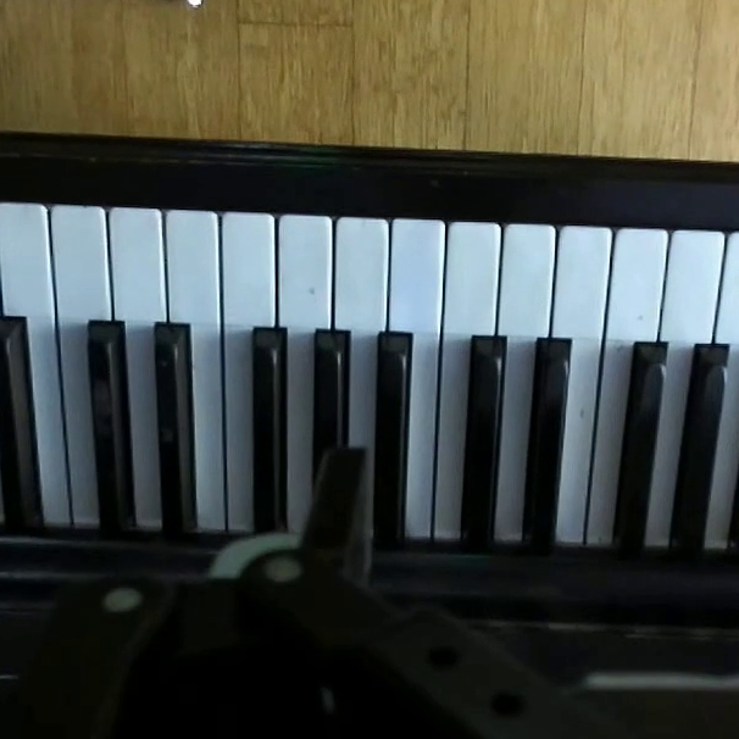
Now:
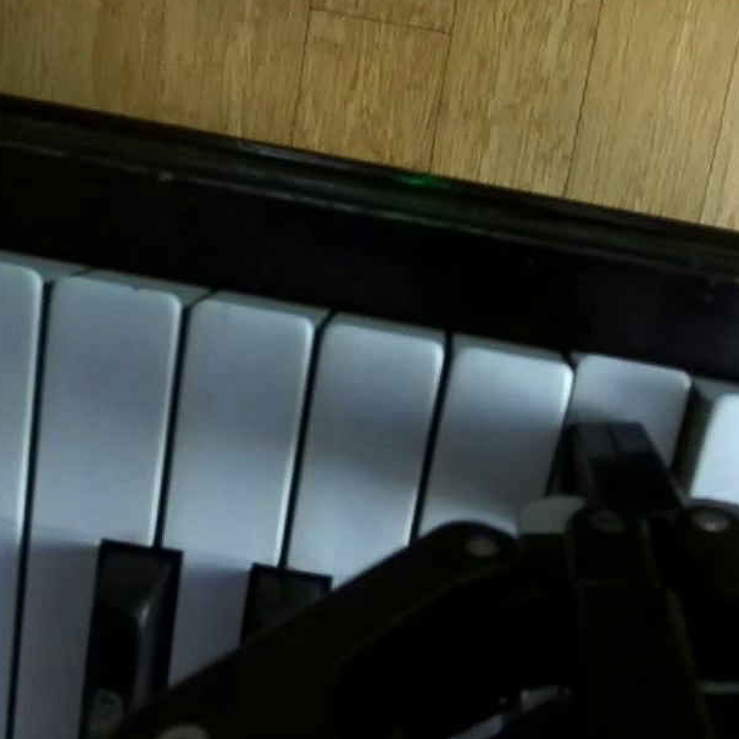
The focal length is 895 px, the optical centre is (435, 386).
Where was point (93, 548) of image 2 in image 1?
[86, 324]
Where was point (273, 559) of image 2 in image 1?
[165, 320]
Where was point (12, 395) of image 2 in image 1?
[42, 261]
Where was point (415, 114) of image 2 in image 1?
[334, 95]
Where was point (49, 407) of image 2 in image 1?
[58, 264]
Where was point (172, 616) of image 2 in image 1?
[125, 352]
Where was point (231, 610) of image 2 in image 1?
[151, 346]
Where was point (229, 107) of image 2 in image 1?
[187, 112]
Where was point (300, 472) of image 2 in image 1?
[169, 279]
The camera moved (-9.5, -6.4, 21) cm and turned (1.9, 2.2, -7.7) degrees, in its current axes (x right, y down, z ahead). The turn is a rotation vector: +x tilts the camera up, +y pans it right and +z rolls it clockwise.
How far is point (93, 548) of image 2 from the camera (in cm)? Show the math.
Match in image 1: (86, 324)
Lens distortion: small
Corrected for the turn = (86, 324) rotated by (-1.9, -2.2, 7.7) degrees = (57, 304)
Shift in y = 304 - 548 = -244 px
Pixels from centre = 304 - 386 = -82 px
Depth = (focal length × move down - pixels from centre × move ahead) / shift = (895 × (-6.4) - (-82) × 21) / (-244) = (-5728 - (-1722)) / (-244) = -4006 / (-244) = 16.4 cm
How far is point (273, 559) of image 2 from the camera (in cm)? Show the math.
Match in image 1: (165, 320)
Lens distortion: small
Corrected for the turn = (165, 320) rotated by (-1.9, -2.2, 7.7) degrees = (137, 311)
Shift in y = 311 - 559 = -248 px
Pixels from centre = 311 - 386 = -75 px
Depth = (focal length × move down - pixels from centre × move ahead) / shift = (895 × (-6.4) - (-75) × 21) / (-248) = (-5728 - (-1575)) / (-248) = -4153 / (-248) = 16.7 cm
